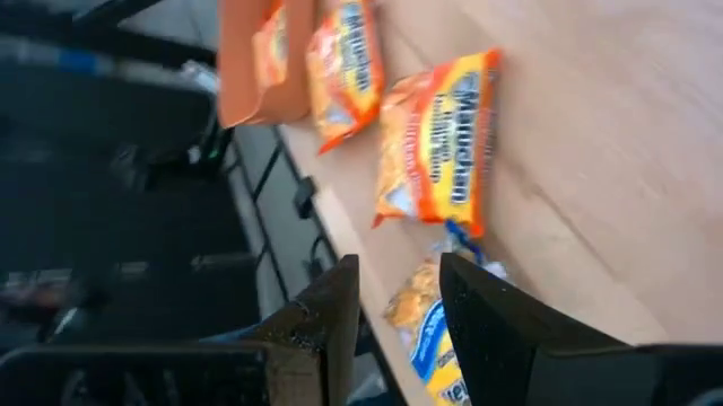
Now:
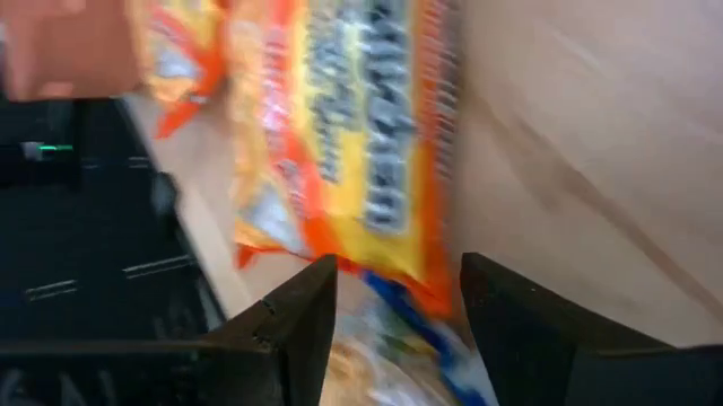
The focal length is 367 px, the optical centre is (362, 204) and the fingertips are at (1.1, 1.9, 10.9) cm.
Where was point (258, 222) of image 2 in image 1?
[393, 202]
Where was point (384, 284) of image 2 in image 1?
[455, 225]
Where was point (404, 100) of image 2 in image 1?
[470, 152]
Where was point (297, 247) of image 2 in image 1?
[412, 213]
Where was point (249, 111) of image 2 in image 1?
[394, 149]
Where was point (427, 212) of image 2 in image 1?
[477, 196]
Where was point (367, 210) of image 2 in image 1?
[451, 195]
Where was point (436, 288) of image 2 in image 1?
[479, 226]
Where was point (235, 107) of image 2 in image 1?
[385, 146]
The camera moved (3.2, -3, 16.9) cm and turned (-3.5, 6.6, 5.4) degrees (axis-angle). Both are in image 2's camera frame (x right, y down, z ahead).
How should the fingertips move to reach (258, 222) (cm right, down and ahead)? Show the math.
In image 1: (393, 202)
Lens distortion: small
With the camera's turn undone = (393, 202) rotated by (3.5, -6.6, -5.4) degrees = (349, 179)
Parallax in x = 349 - 258 = 91 px
Pixels from centre = 349 - 362 = -13 px
Depth = (focal length × move right - pixels from centre × move ahead) / parallax = (367 × 3.2 - (-13) × 16.9) / 91 = (1174.4 - (-219.7)) / 91 = 1394.1 / 91 = 15.3 cm
Right of the camera = (x - centre x) × depth / focal length = (258 - 362) × 15.3 / 367 = -4.3 cm
Down from the camera = (y - centre y) × depth / focal length = (222 - 204) × 15.3 / 367 = 0.8 cm
From the fingertips = (right, down, depth) - fingertips = (-4.3, 0.8, 15.3) - (1.1, 1.9, 10.9) = (-5.4, -1.1, 4.4) cm
Between the fingers? no
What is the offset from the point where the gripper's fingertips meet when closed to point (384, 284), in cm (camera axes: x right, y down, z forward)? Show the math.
In image 1: (455, 225)
Lens distortion: small
With the camera's turn undone = (455, 225) rotated by (3.5, -6.6, -5.4) degrees = (412, 196)
Parallax in y = 196 - 284 = -88 px
Pixels from centre = 196 - 204 = -8 px
Depth = (focal length × move down - pixels from centre × move ahead) / parallax = (367 × (-3) - (-8) × 16.9) / (-88) = (-1101 - (-135.2)) / (-88) = -965.8 / (-88) = 11.0 cm
Right of the camera = (x - centre x) × depth / focal length = (384 - 362) × 11.0 / 367 = 0.7 cm
Down from the camera = (y - centre y) × depth / focal length = (284 - 204) × 11.0 / 367 = 2.4 cm
From the fingertips = (right, down, depth) - fingertips = (0.7, 2.4, 11.0) - (1.1, 1.9, 10.9) = (-0.4, 0.5, 0.1) cm
Between the fingers? yes
